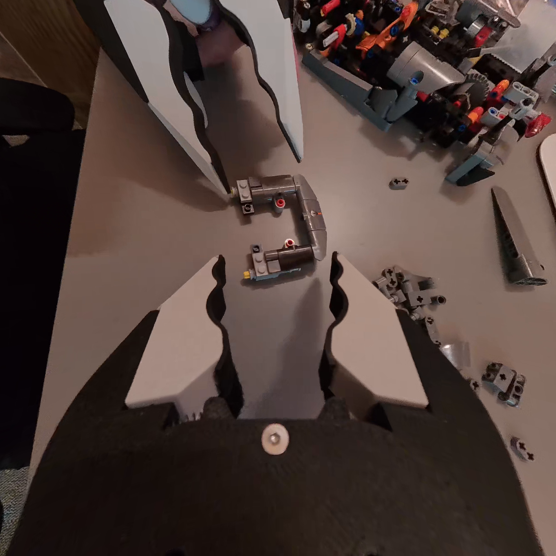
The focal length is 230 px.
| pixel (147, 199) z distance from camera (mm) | 173 |
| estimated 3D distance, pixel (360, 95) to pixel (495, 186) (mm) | 140 |
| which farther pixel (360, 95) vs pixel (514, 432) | pixel (360, 95) |
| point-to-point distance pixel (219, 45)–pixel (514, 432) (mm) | 338 |
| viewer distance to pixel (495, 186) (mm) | 201 |
